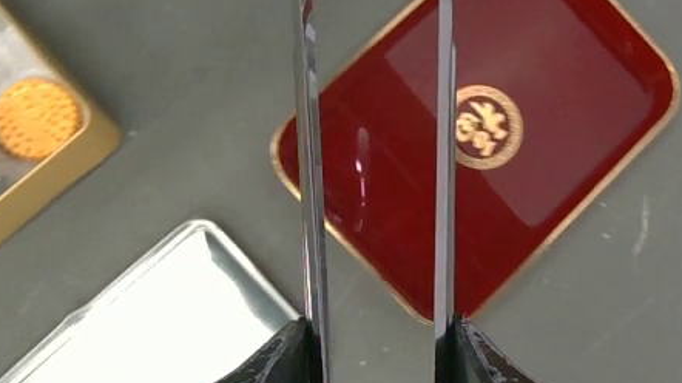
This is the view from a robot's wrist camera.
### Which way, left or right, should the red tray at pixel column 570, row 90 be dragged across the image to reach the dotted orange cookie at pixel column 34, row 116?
Left.

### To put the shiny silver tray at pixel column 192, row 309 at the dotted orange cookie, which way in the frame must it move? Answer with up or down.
Up.

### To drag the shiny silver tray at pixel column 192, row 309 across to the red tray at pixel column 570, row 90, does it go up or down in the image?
Up.

